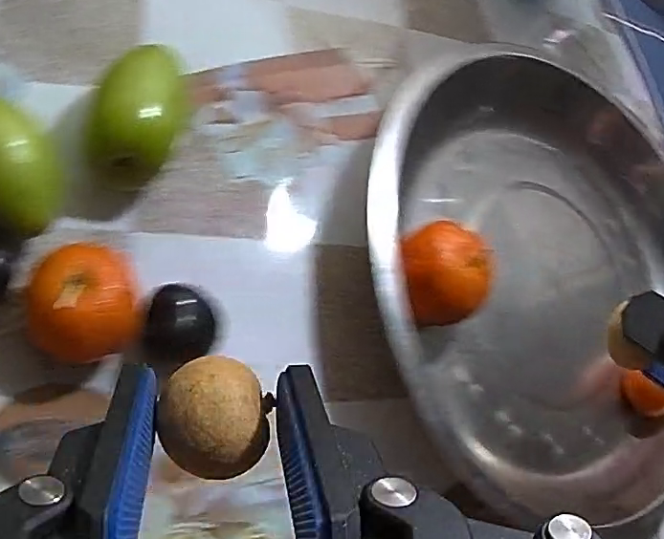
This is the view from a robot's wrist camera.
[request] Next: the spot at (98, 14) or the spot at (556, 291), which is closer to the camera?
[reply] The spot at (98, 14)
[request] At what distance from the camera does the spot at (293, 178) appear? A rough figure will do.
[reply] 23 cm
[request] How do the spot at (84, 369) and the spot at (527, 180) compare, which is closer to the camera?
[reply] The spot at (84, 369)
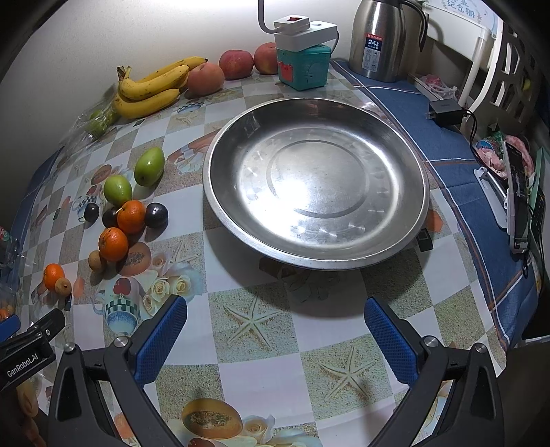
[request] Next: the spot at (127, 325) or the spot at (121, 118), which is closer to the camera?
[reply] The spot at (127, 325)
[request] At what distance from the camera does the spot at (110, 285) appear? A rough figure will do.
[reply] 17 cm
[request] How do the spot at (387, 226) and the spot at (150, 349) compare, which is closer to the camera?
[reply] The spot at (150, 349)
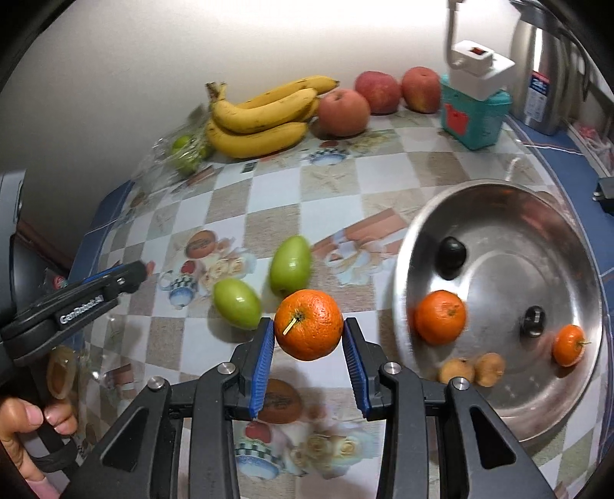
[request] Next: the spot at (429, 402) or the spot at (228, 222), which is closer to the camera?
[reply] The spot at (429, 402)
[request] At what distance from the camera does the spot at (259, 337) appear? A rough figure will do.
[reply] 10 cm
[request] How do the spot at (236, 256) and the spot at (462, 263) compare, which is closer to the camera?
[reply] The spot at (462, 263)
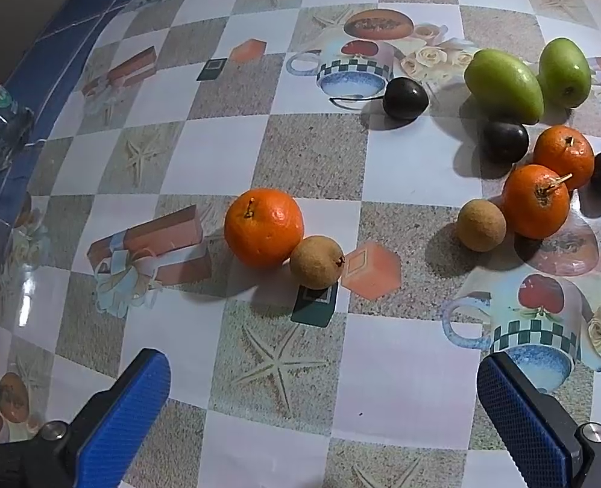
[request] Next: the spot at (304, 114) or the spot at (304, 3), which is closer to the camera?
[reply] The spot at (304, 114)
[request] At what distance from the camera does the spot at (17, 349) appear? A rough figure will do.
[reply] 22 cm
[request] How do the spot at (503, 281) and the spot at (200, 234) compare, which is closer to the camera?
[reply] The spot at (503, 281)
